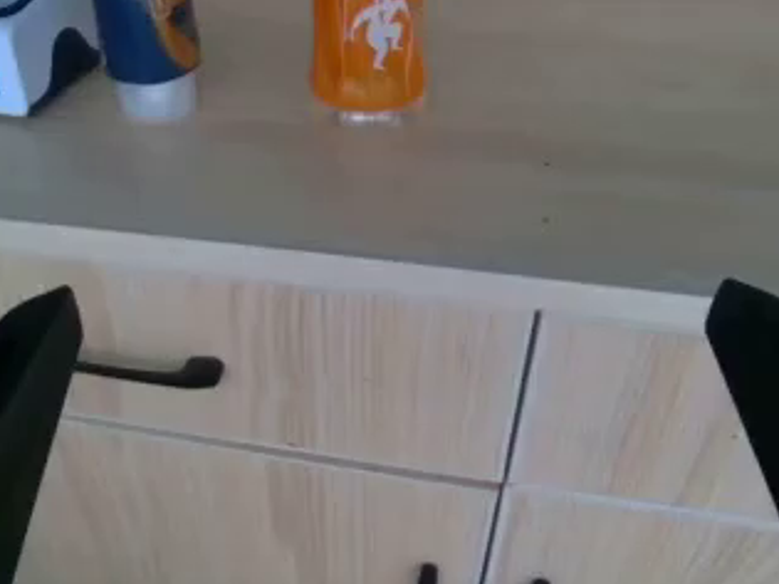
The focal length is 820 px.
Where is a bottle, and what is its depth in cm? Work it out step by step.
Location: (389, 73)
Endpoints: (315, 11), (419, 11)
Span in pixels = 419 - 315 = 104 px
Physical span ~ 5.4 cm
Depth = focal length * physical span / span in pixels = 820 * 5.4 / 104 = 42.6 cm
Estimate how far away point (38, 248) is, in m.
0.42
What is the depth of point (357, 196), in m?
0.44
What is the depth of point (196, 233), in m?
0.42
